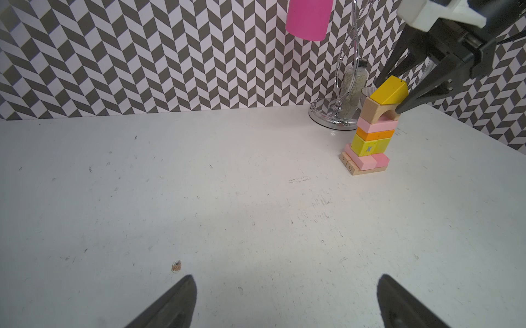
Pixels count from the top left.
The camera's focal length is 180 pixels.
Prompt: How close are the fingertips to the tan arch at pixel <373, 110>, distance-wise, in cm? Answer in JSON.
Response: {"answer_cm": 28.8}

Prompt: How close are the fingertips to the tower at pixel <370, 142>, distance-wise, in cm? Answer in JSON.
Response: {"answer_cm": 29.8}

